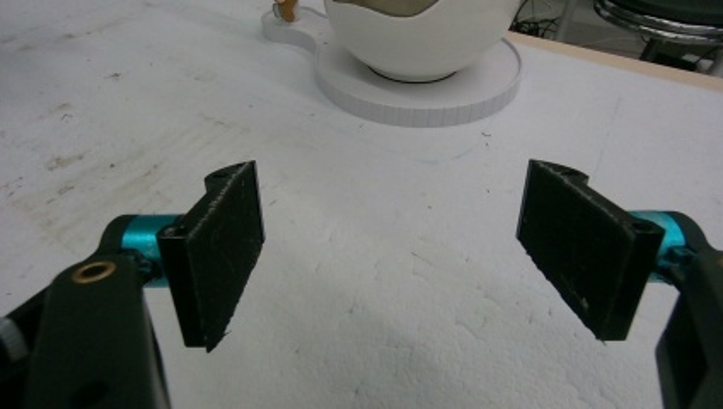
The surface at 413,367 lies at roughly 6 inches from the camera.
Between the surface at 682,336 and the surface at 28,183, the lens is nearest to the surface at 682,336.
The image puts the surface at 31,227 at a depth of 8 inches.
